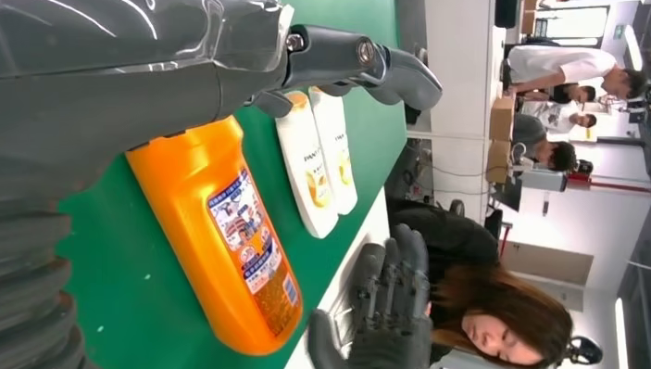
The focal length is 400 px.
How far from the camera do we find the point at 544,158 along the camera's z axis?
2640 millimetres

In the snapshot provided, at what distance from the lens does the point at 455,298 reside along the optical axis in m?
1.04

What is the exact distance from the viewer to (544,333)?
0.96 m

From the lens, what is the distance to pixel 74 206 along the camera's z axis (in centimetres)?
24.3
